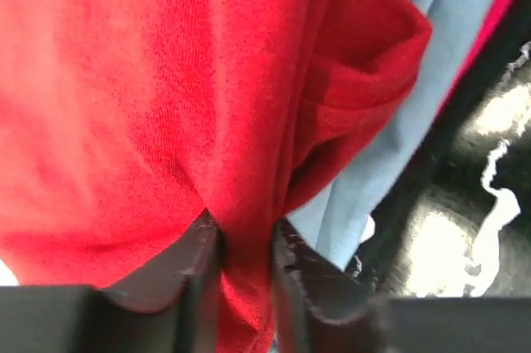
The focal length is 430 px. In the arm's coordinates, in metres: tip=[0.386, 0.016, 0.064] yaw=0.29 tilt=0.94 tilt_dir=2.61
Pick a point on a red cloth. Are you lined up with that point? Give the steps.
Red cloth: at (176, 58)
Spot straight below the gripper: (307, 202)
Error right in the image ~ -0.011 m
Error up in the image ~ 0.054 m
Image right, in the arm's axes = (cos(yaw), sin(yaw)) = (cos(0.29), sin(0.29)) = (0.958, 0.286)
Image up, in the arm's axes = (-sin(yaw), cos(yaw)) = (-0.286, 0.958)
Move = error right * image right + error up * image up = -0.011 * (0.958, 0.286) + 0.054 * (-0.286, 0.958) = (-0.026, 0.049) m
Target = tip + move = (0.386, 0.016) + (-0.026, 0.049) = (0.360, 0.065) m
Length of the move = sqrt((-0.026)**2 + 0.049**2) = 0.055 m
Lined up (within 0.02 m)? 0.055 >= 0.02, so no
